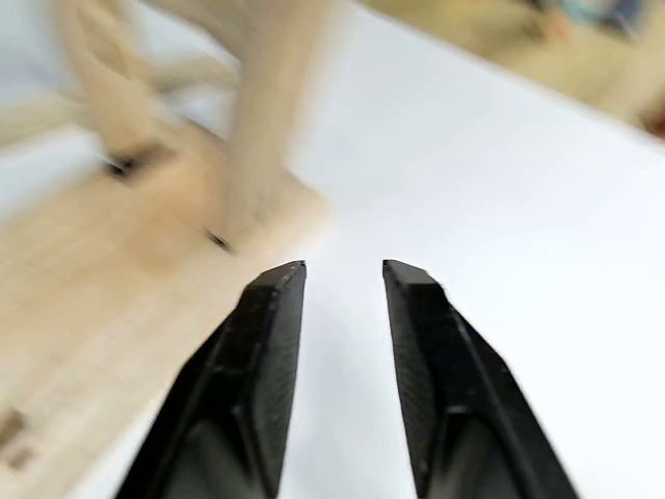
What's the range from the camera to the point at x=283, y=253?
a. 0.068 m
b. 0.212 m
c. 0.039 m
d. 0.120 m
b.

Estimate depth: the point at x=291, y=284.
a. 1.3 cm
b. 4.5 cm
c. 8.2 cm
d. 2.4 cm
c.

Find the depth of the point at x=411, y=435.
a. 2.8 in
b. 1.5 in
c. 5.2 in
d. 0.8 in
a.

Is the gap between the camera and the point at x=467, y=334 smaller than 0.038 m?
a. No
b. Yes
a.

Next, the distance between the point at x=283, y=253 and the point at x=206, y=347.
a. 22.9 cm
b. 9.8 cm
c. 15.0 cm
c.

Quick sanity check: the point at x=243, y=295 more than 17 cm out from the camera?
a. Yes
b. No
b.

